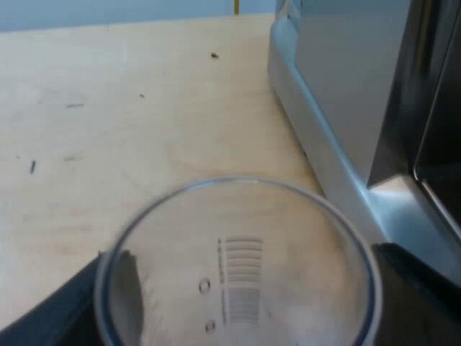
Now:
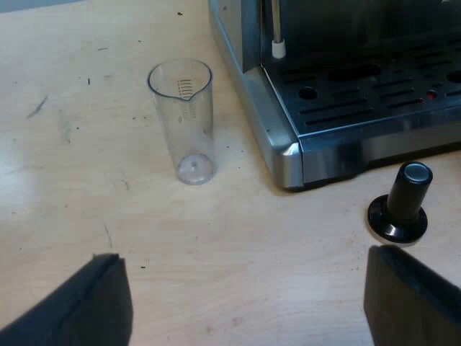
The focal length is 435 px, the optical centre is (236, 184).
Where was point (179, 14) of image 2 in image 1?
[214, 55]
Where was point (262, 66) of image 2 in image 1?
[417, 179]
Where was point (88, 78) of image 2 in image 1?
[36, 159]
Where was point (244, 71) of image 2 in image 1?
[371, 185]
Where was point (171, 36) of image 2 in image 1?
[198, 90]
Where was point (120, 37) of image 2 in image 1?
[111, 87]
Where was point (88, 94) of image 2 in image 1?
[26, 195]
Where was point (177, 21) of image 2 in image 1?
[210, 66]
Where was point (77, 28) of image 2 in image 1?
[42, 68]
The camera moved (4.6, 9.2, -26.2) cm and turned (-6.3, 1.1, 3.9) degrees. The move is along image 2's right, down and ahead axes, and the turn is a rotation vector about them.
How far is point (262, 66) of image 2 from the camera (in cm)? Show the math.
Same point in image 1: (417, 179)
Lens distortion: small
Corrected for the turn = (417, 179) rotated by (6.3, -1.1, -3.9) degrees = (406, 119)
Parallax in x = 406 - 262 = 144 px
Pixels from centre = 406 - 236 = 170 px
Depth = (focal length × move right - pixels from centre × move ahead) / parallax = (435 × 4.6 - 170 × (-26.2)) / 144 = (2001 - (-4454)) / 144 = 6455 / 144 = 44.8 cm
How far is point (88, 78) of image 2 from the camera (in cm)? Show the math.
Same point in image 1: (36, 159)
Lens distortion: small
Corrected for the turn = (36, 159) rotated by (6.3, -1.1, -3.9) degrees = (21, 124)
Parallax in x = 21 - 88 = -67 px
Pixels from centre = 21 - 236 = -215 px
Depth = (focal length × move right - pixels from centre × move ahead) / parallax = (435 × 4.6 - (-215) × (-26.2)) / (-67) = (2001 - 5633) / (-67) = -3632 / (-67) = 54.2 cm
